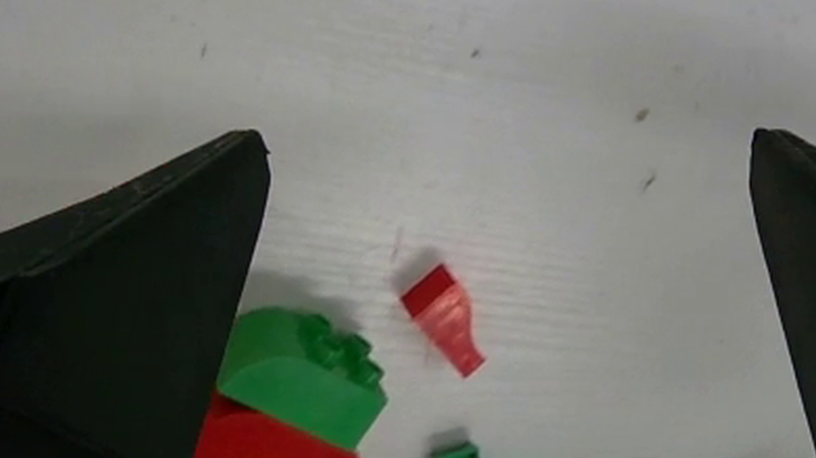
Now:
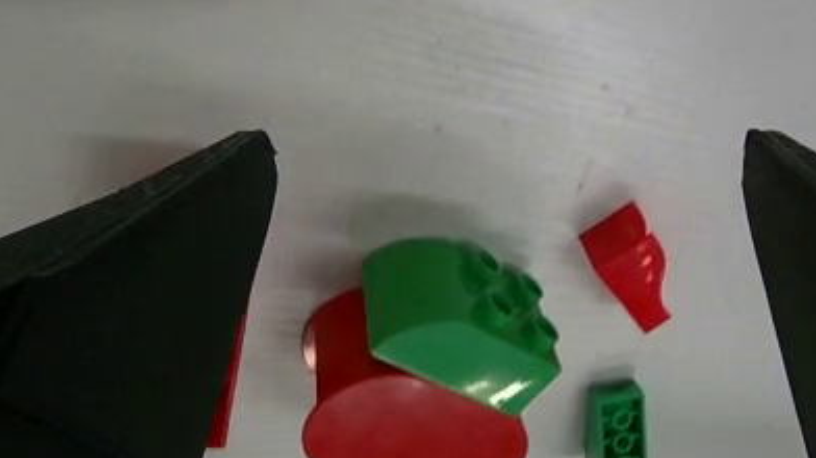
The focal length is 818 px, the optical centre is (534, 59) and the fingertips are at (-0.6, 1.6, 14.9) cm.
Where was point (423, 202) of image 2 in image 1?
[260, 275]
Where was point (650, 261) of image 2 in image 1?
[463, 313]
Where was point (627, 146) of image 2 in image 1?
[431, 213]
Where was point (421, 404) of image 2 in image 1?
[267, 444]
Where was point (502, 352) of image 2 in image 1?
[334, 385]
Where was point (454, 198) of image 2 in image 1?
[287, 270]
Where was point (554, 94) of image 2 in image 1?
[365, 172]
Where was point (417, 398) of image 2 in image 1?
[262, 437]
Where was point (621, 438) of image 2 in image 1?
out of view
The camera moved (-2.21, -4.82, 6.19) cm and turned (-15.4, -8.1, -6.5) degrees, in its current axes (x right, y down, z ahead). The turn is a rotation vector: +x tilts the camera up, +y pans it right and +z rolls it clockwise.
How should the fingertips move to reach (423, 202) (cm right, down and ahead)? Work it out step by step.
In image 1: (260, 275)
Lens distortion: small
With the camera's turn undone = (260, 275) rotated by (15.4, 8.1, 6.5) degrees = (381, 23)
Disparity in y = 23 - 202 = -179 px
Pixels from centre = 23 - 59 = -36 px
Depth = (focal length · move down - pixels from centre · move ahead) / disparity = (818 · (-4.82) - (-36) · 6.19) / (-179) = (-3942.76 - (-222.84)) / (-179) = -3719.92 / (-179) = 20.8 cm
Right of the camera = (x - centre x) · depth / focal length = (423 - 534) · 20.8 / 818 = -2.8 cm
Down from the camera = (y - centre y) · depth / focal length = (202 - 59) · 20.8 / 818 = 3.6 cm
Offset = (right, down, depth) - fingertips = (-2.8, 3.6, 20.8) - (-0.6, 1.6, 14.9) = (-2.2, 2.0, 5.9) cm
Between the fingers? no
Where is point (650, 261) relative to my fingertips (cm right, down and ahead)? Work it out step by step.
In image 1: (463, 313)
Lens distortion: small
With the camera's turn undone = (463, 313) rotated by (15.4, 8.1, 6.5) degrees = (565, 82)
Disparity in y = 82 - 261 = -179 px
Pixels from centre = 82 - 59 = 23 px
Depth = (focal length · move down - pixels from centre · move ahead) / disparity = (818 · (-4.82) - 23 · 6.19) / (-179) = (-3942.76 - 142.37) / (-179) = -4085.13 / (-179) = 22.8 cm
Right of the camera = (x - centre x) · depth / focal length = (650 - 534) · 22.8 / 818 = 3.2 cm
Down from the camera = (y - centre y) · depth / focal length = (261 - 59) · 22.8 / 818 = 5.6 cm
Offset = (right, down, depth) - fingertips = (3.2, 5.6, 22.8) - (-0.6, 1.6, 14.9) = (3.8, 4.0, 7.9) cm
Between the fingers? no
